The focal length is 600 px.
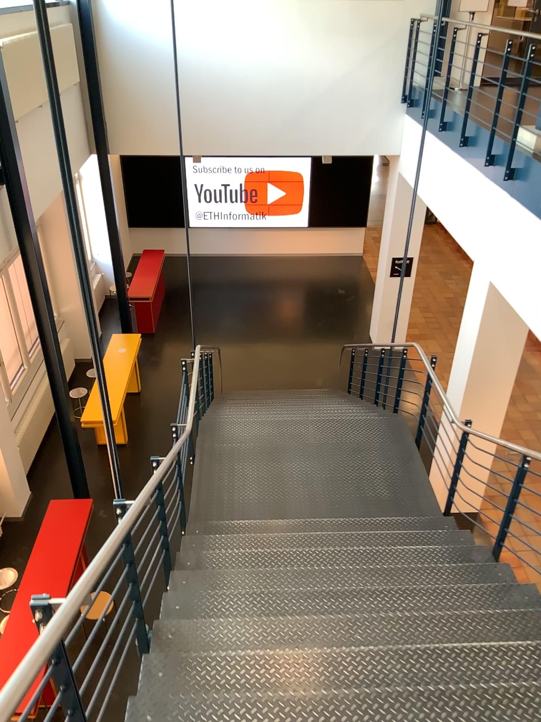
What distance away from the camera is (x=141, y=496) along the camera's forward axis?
8.18 ft

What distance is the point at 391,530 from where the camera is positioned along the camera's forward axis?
451 cm

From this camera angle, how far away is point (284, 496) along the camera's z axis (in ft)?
16.3

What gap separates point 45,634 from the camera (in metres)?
1.27

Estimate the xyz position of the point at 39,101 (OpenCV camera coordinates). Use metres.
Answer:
(-0.71, -0.77, 1.84)

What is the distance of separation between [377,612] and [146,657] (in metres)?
1.22

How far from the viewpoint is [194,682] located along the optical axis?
258cm

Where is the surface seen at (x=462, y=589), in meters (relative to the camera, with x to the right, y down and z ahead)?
(1.12, 1.37, 3.49)

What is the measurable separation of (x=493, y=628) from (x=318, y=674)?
1.00 m

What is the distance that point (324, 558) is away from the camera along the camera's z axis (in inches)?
155

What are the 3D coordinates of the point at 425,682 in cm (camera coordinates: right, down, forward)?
(66, 139, 253)

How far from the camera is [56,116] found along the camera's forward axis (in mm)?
1894

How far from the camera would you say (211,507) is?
4.98 m

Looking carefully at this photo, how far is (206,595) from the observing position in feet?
11.1

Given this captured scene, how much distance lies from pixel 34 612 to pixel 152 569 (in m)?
1.89
